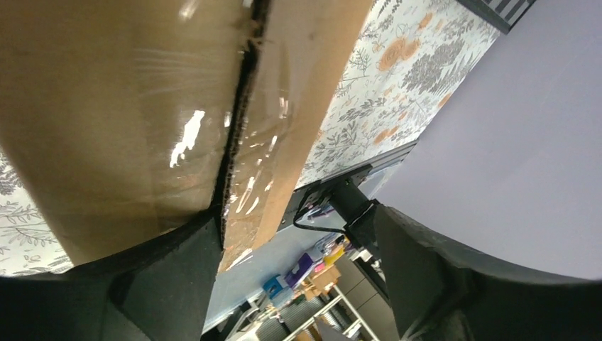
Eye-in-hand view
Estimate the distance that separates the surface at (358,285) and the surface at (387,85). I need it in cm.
About 433.3 cm

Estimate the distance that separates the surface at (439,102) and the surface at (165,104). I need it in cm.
About 69.2 cm

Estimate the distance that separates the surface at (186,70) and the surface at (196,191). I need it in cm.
About 4.8 cm

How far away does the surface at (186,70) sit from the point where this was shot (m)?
About 0.076 m

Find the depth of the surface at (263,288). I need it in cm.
About 86.3 cm

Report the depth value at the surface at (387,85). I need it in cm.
About 42.9 cm

